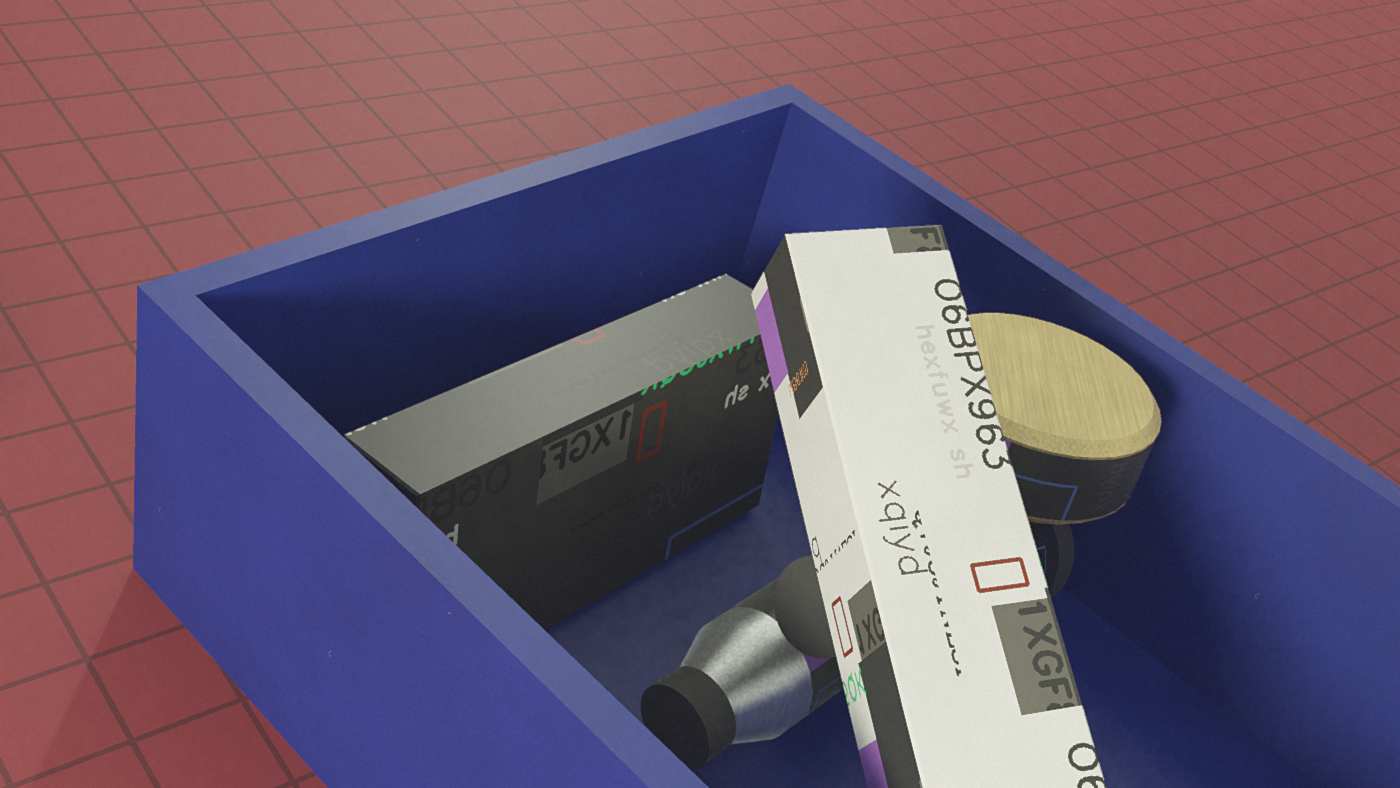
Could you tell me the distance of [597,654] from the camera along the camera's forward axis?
538mm

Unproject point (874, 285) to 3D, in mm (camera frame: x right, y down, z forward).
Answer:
(49, -31, 436)

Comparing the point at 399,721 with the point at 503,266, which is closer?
the point at 399,721

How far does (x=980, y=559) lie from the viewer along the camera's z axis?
1.340 ft

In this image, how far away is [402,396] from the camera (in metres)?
0.56

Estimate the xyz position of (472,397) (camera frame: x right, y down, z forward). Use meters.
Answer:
(-0.072, 0.001, 0.490)

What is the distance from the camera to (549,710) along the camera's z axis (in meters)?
0.37

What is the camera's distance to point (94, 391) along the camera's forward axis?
58.2 cm

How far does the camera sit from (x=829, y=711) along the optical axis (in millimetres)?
543

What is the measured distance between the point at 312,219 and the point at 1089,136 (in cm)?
50.0

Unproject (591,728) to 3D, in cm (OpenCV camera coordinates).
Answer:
(-2.6, 7.9, 36.5)

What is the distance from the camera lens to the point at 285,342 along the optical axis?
19.40 inches

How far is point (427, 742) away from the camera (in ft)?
1.38

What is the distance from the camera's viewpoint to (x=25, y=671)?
18.93 inches

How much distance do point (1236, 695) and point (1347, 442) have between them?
0.759 feet

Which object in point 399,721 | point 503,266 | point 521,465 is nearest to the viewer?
point 399,721

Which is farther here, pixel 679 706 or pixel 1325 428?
pixel 1325 428

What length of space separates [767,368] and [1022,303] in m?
0.11

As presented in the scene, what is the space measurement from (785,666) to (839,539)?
9.6 cm

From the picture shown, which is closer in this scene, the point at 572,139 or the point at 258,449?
the point at 258,449

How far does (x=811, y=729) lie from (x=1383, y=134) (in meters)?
0.76

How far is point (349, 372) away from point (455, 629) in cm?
16.1

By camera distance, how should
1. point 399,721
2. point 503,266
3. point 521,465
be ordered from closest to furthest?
point 399,721
point 521,465
point 503,266
